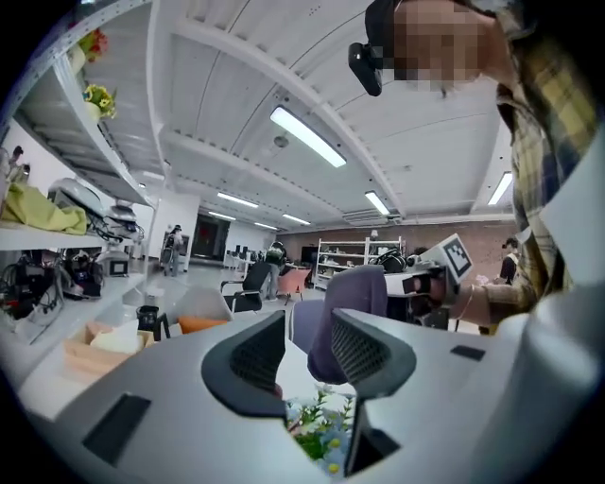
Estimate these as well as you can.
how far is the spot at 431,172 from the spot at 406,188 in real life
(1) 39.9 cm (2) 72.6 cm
(2) 72.6 cm
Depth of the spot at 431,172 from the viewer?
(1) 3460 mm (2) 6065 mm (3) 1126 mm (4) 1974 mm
(4) 1974 mm
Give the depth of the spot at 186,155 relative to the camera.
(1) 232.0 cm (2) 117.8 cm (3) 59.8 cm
(1) 232.0 cm
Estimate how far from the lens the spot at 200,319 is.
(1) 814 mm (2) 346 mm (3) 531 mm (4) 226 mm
(1) 814 mm
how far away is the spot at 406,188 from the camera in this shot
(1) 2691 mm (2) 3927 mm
(1) 2691 mm
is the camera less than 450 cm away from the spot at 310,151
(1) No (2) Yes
(2) Yes
